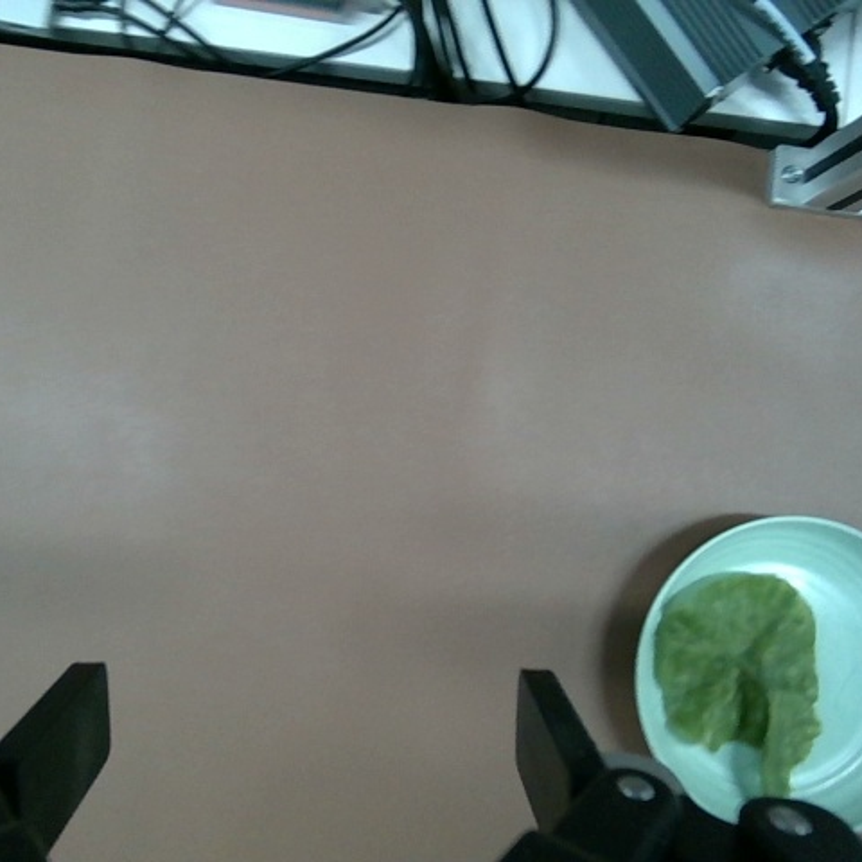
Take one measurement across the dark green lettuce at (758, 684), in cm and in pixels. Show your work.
Physical span ≈ 9.7 cm
Edges: (658, 684), (818, 684)
Apparent span = 818 - 658 = 160 px
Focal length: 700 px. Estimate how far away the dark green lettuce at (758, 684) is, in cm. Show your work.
Distance from the camera = focal length × physical span / apparent span = 700 × 9.7 / 160 = 42.4 cm
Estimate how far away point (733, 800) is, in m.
0.429
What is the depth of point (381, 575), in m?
0.437
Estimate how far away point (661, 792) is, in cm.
10.3
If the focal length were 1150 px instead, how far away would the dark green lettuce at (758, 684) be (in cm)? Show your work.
Distance from the camera = focal length × physical span / apparent span = 1150 × 9.7 / 160 = 69.7 cm
